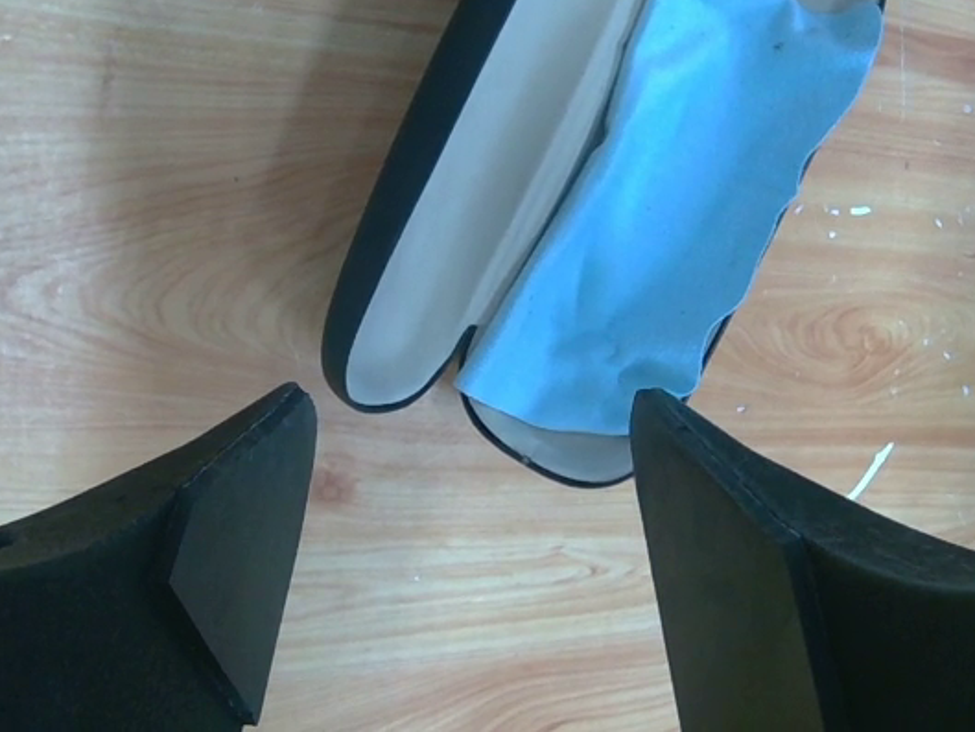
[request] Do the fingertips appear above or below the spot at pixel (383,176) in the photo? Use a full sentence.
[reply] In the photo, the fingertips are below the spot at pixel (383,176).
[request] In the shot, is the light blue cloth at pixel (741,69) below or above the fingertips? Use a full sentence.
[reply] The light blue cloth at pixel (741,69) appears above the fingertips in the shot.
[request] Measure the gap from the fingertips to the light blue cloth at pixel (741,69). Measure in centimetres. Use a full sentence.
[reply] Measured at the fingertips, my distance to the light blue cloth at pixel (741,69) is 12.4 cm.
